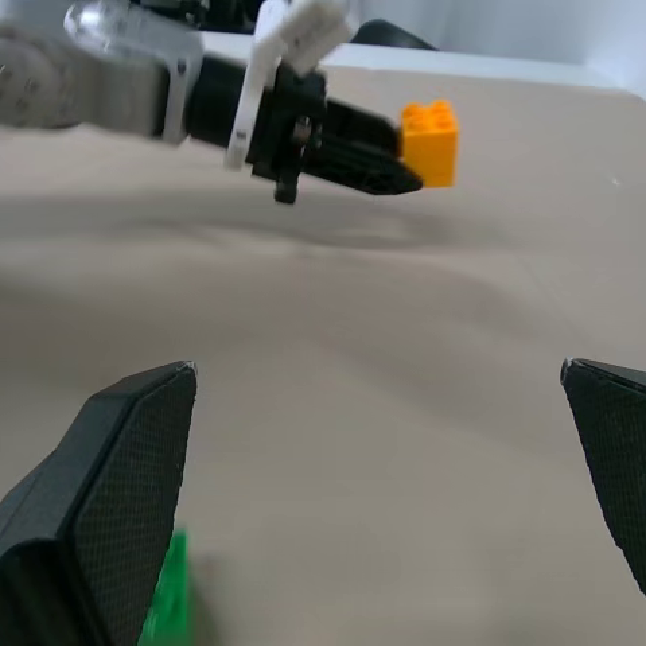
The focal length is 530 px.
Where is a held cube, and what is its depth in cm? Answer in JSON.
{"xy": [427, 143], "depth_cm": 33.2}
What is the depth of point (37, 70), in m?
0.251
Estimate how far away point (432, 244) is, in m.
0.368
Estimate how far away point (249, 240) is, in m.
0.343
